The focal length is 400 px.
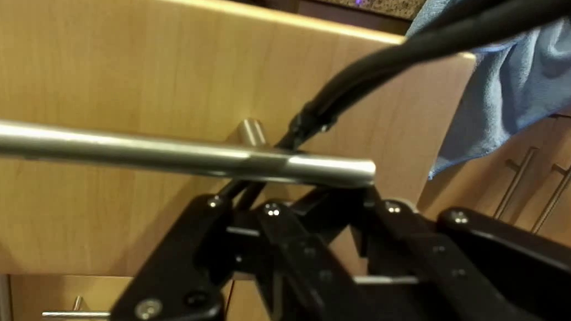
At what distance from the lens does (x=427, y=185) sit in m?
0.610

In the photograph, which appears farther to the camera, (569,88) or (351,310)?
(569,88)

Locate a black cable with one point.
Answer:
(357, 80)

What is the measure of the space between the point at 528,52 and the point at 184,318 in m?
0.519

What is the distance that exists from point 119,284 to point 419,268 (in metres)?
0.579

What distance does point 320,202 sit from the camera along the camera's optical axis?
0.448 ft

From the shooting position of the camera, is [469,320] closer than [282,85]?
Yes

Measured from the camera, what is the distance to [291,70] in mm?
149

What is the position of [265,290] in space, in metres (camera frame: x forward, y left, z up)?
(0.122, 0.006, -0.039)

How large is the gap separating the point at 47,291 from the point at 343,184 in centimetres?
58.6

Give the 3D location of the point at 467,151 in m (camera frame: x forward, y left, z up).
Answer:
(0.521, -0.231, 0.012)

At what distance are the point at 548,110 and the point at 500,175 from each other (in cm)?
15.2

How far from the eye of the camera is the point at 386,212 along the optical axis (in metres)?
0.127

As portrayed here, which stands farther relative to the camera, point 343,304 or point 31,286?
point 31,286

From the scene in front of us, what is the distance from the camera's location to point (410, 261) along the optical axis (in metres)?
0.102

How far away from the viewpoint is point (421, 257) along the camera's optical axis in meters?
0.097

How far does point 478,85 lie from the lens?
488 mm

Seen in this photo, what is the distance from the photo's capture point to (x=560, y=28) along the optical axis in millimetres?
470
